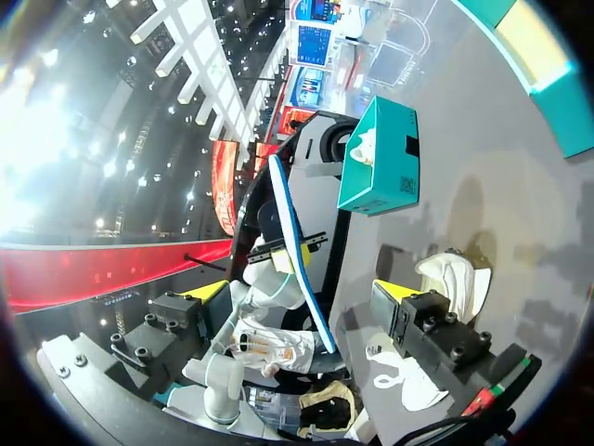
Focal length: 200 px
Report the depth value at the surface at <196, 105>. Tell me briefly. About 17.5 feet from the camera.
Report the depth value at the surface at <164, 187>. Tell me briefly. About 16.7 feet from the camera.
Report the depth value at the surface at <338, 177>. Tell me briefly. About 9.3 feet from the camera.
